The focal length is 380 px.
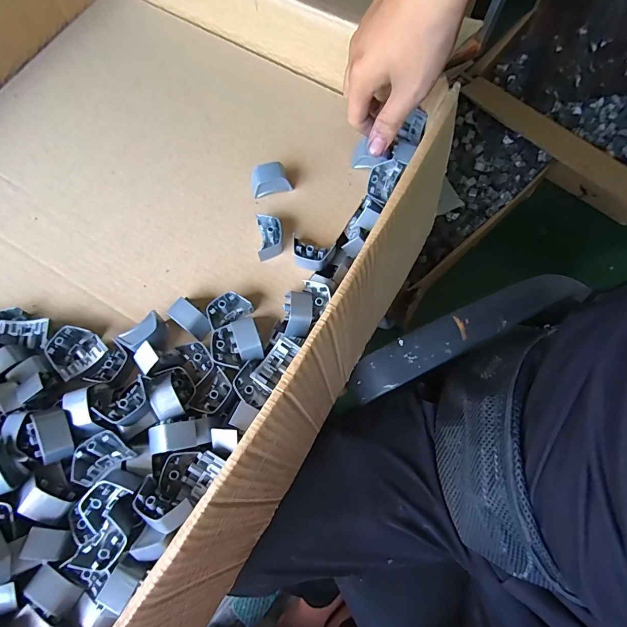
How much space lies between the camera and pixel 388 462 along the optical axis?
0.416 m

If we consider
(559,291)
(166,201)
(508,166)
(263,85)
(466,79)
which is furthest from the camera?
(466,79)

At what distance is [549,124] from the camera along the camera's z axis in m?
1.179

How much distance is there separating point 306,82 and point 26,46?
11.97 inches

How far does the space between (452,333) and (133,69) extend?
0.454m

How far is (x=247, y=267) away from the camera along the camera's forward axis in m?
0.346

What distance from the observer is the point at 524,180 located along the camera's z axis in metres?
1.131

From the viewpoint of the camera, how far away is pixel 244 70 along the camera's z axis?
16.61 inches

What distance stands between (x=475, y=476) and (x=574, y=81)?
140.7cm

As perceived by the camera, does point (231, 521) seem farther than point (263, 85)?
No

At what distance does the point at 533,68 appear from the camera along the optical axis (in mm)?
1312

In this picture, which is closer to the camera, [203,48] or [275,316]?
[275,316]

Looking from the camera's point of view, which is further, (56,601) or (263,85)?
(263,85)

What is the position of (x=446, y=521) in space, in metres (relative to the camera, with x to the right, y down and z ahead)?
(0.147, 0.232, 0.411)

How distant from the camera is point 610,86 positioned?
1.263 metres

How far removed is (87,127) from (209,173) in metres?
0.140

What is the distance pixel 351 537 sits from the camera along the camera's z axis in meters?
0.410

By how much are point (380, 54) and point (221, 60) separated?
21.9cm

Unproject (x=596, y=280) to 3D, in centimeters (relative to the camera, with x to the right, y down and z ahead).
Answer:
(89.8, -10.0, 123.6)

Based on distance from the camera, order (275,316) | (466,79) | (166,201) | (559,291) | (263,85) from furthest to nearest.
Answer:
(466,79), (559,291), (263,85), (166,201), (275,316)

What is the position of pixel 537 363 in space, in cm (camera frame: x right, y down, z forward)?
(21.6, 5.0, 37.0)

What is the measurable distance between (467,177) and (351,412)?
86.2 cm

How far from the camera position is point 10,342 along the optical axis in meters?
0.302
